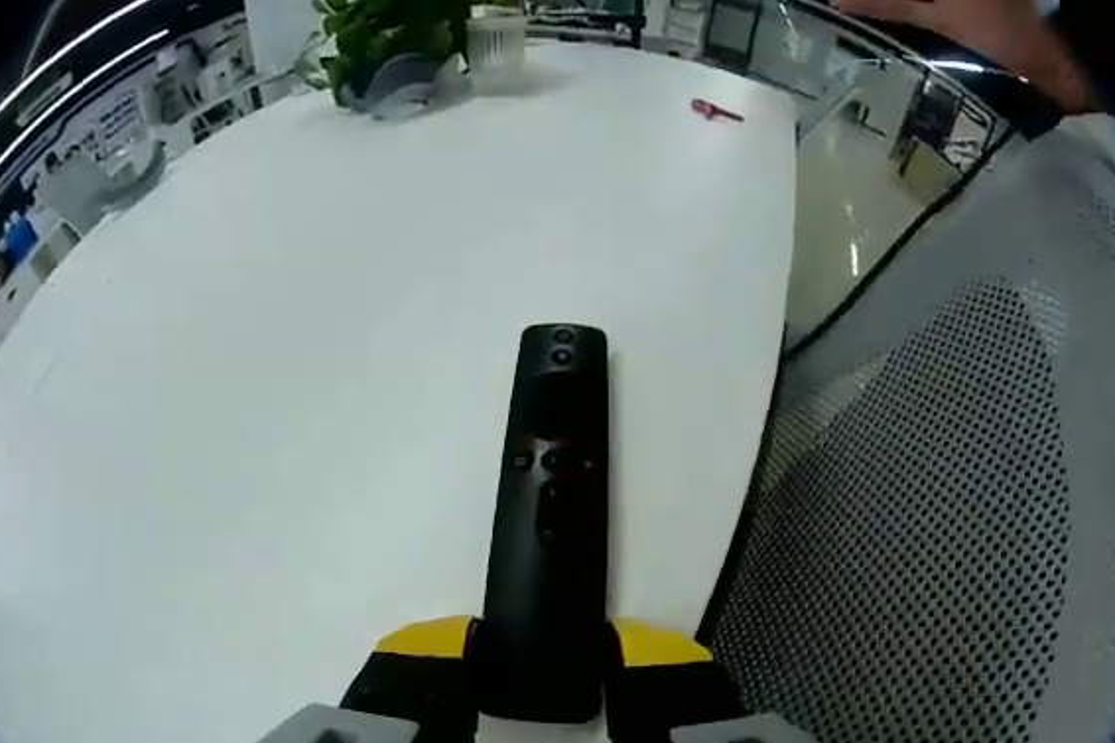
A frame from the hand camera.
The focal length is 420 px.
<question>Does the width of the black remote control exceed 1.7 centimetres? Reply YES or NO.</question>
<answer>YES.</answer>
